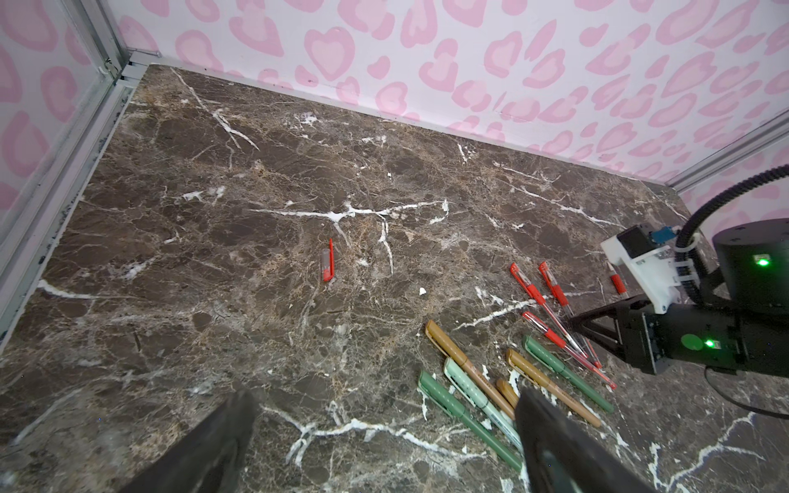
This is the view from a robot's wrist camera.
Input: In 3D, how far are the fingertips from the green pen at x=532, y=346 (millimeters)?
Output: roughly 327 mm
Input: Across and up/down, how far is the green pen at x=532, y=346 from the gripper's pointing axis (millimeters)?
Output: right 189 mm and down 179 mm
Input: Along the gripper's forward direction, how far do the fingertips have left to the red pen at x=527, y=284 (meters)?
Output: roughly 0.270 m
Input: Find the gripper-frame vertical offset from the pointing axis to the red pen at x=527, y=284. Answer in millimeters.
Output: down 139 mm
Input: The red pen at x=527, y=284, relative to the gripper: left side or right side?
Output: right
